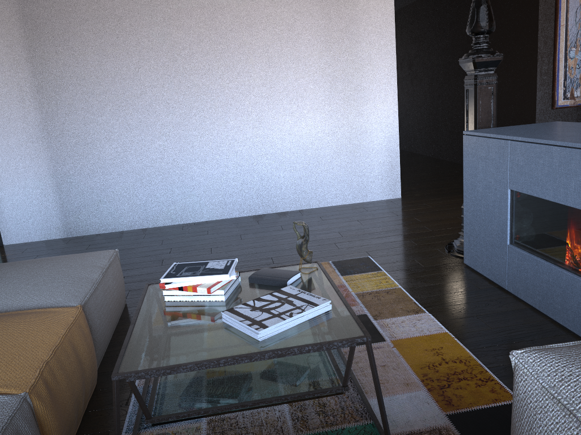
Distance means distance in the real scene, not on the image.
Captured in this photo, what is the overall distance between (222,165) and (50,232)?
1759 millimetres

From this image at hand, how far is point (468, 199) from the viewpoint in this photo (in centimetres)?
302

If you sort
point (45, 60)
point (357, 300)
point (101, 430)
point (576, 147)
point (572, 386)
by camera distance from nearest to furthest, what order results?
1. point (572, 386)
2. point (101, 430)
3. point (576, 147)
4. point (357, 300)
5. point (45, 60)

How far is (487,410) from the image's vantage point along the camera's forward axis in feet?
5.73

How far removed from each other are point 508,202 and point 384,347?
1.03m

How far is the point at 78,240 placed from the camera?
470 centimetres

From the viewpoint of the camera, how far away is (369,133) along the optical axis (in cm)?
507

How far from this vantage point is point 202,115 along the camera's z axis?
15.7 feet

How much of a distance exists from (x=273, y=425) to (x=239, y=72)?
3681mm

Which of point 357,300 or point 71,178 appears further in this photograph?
point 71,178

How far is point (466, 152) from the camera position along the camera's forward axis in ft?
9.76

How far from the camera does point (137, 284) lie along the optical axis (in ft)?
11.1

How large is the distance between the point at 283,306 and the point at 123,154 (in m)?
3.55

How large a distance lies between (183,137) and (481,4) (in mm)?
2854

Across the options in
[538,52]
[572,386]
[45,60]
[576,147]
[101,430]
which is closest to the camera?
[572,386]

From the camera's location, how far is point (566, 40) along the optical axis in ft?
16.7

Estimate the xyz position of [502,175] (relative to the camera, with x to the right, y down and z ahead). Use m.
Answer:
(1.10, -0.23, 2.62)

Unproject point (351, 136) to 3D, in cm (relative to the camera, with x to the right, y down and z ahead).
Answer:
(61, -85, 505)

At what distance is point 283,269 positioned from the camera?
2.10 m

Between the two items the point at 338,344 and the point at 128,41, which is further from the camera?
the point at 128,41

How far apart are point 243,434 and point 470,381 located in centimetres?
88

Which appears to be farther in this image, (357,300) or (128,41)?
(128,41)

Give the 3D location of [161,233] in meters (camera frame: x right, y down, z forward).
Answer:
(-1.19, 0.12, 4.67)
